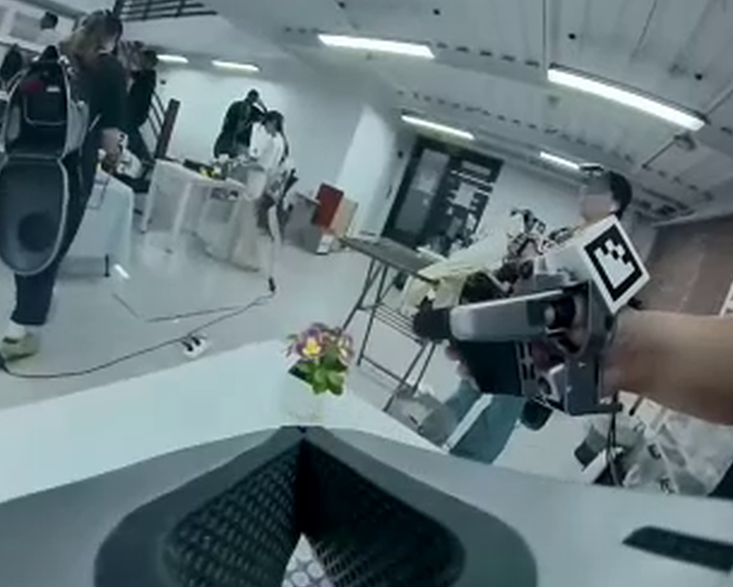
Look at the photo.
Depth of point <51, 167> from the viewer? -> 0.98 meters.
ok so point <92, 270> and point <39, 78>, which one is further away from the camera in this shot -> Point <92, 270>.
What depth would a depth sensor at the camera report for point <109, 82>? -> 1.11 meters.
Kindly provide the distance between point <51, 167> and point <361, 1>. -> 3.28 meters.
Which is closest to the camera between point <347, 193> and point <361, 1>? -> Point <361, 1>.
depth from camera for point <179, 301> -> 2.34 meters.
